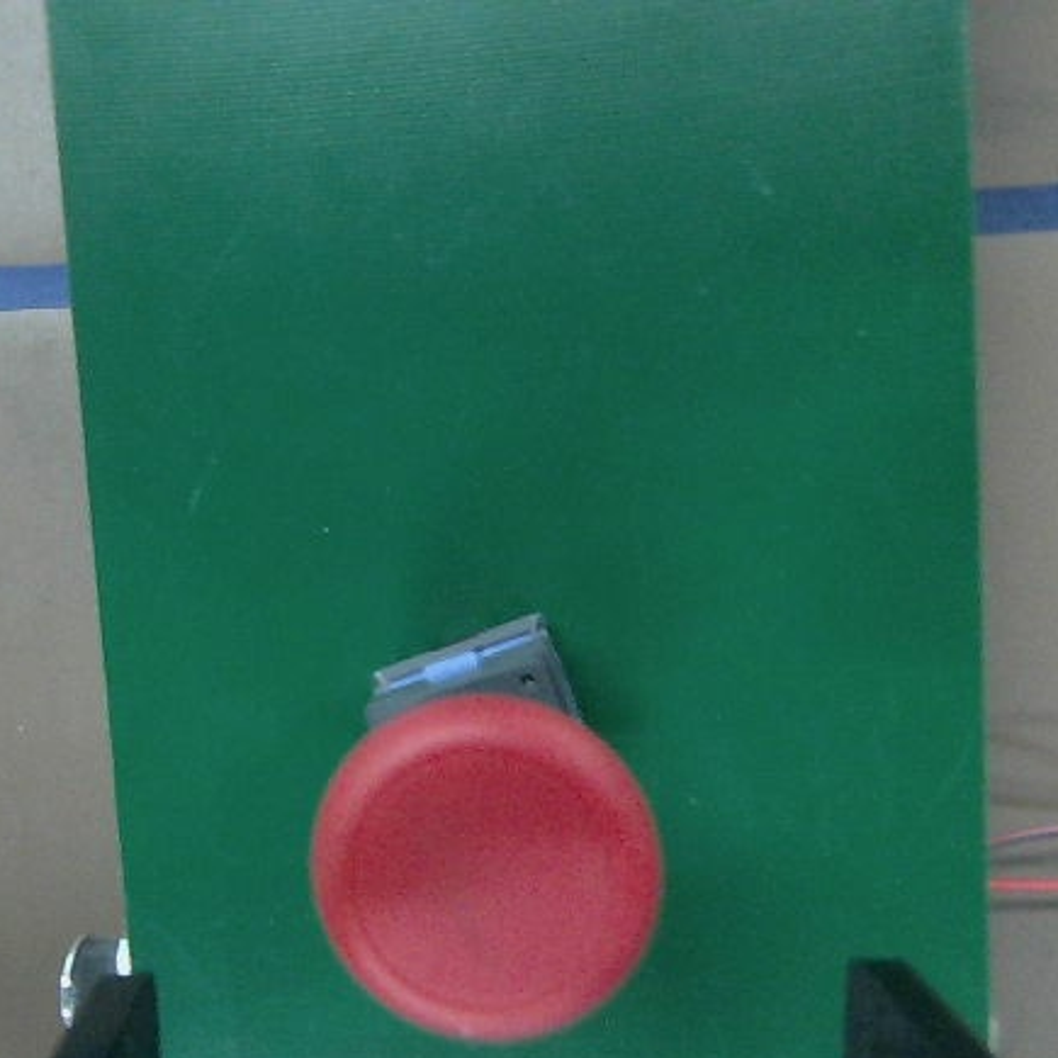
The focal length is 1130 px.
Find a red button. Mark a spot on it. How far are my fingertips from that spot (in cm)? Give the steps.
Where the fingertips would meet: pixel (494, 991), depth ≈ 16.0 cm
Red button: pixel (485, 864), depth ≈ 15.1 cm
Forward = object depth - fingertip depth = 15.1 - 16.0 = -0.9 cm
Right of the fingertips ≈ -0.2 cm
Down from the fingertips ≈ -2.0 cm
Straight-line distance = √(forward² + right² + down²) = √((-0.9)² + (-0.2)² + (-2.0)²) = 2.2 cm
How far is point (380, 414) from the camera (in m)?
0.191
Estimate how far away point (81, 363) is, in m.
0.194
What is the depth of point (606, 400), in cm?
18.6
